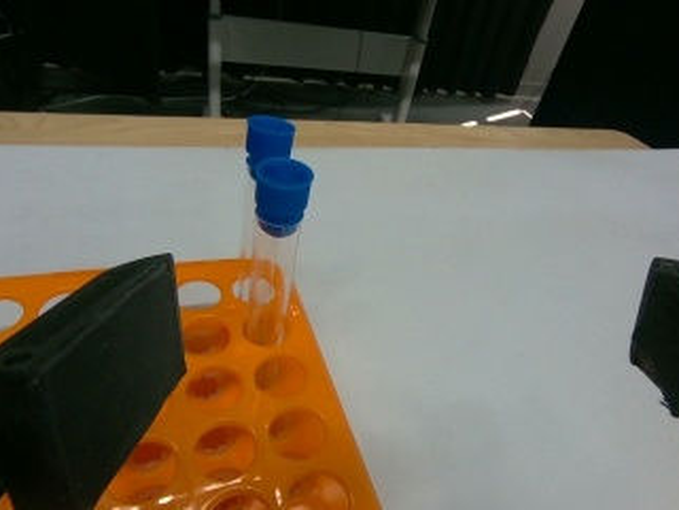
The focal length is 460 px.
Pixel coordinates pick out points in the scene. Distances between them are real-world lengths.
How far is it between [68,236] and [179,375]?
0.223 metres

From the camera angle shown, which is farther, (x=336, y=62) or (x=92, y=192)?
(x=336, y=62)

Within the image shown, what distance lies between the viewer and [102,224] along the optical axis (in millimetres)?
282

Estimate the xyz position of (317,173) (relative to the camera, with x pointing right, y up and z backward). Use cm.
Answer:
(-1.7, 6.6, -37.4)

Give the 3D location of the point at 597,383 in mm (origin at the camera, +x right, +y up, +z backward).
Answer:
(144, -72, -248)

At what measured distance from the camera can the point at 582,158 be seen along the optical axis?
1.650ft

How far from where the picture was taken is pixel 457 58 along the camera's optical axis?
2.334 metres

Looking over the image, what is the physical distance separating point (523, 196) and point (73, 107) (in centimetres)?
172.3

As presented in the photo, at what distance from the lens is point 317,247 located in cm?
30.0

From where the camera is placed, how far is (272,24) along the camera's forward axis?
1.583 meters

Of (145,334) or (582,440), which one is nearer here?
(145,334)

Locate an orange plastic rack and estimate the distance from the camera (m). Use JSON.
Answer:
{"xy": [264, 423], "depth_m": 0.148}

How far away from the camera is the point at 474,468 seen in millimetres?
199

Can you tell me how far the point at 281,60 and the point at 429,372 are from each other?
1.647 metres

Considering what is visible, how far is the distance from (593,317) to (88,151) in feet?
1.205

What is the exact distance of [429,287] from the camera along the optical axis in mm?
288

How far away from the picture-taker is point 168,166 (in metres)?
0.343

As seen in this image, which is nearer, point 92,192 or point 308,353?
point 308,353
